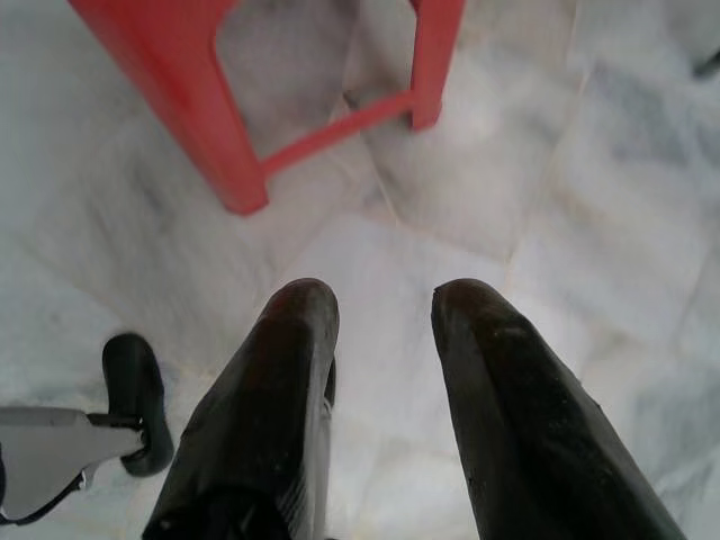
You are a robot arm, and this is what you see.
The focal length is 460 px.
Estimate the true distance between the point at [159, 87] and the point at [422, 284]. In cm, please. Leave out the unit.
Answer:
44.1
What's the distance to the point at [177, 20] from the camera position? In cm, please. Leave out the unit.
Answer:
25.4
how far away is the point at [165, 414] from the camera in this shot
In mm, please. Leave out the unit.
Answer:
633
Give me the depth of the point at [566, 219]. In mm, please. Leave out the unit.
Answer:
663
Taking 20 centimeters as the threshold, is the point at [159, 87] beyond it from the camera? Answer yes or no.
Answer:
Yes
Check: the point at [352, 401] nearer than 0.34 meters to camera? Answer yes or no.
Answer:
No
